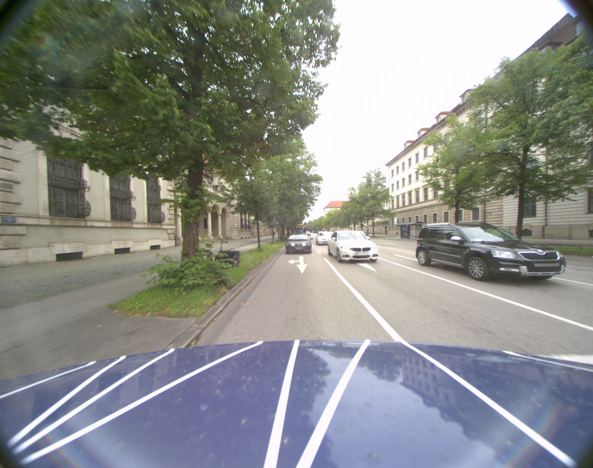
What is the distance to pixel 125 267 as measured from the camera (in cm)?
959

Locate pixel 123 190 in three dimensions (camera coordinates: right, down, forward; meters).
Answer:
(-11.73, -3.09, 14.04)

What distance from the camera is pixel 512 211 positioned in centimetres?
2493

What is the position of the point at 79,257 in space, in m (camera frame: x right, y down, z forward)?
(-11.44, 1.10, 10.90)

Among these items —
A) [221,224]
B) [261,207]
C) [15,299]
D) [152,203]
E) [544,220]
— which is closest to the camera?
[15,299]

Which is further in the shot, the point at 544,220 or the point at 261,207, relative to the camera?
the point at 544,220

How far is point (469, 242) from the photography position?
7.63 meters

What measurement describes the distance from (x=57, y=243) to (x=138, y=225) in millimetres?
4919

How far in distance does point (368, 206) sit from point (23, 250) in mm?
42607

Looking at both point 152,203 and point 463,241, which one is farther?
point 152,203

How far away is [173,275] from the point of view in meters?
4.49

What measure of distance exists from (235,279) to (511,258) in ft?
25.0

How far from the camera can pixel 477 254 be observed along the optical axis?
5.84 meters

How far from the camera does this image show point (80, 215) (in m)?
11.0

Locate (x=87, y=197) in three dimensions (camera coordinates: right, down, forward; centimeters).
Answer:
(-1144, -213, 1134)

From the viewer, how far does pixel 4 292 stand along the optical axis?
5.77 meters

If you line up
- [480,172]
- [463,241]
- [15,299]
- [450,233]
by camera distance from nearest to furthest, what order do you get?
[15,299] < [450,233] < [463,241] < [480,172]

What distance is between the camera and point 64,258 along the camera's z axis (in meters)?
10.2

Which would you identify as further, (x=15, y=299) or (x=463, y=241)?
(x=463, y=241)

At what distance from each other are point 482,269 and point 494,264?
0.30 meters

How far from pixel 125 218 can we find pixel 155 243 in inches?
144

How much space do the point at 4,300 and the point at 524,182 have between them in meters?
26.3

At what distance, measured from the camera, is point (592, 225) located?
18.0m
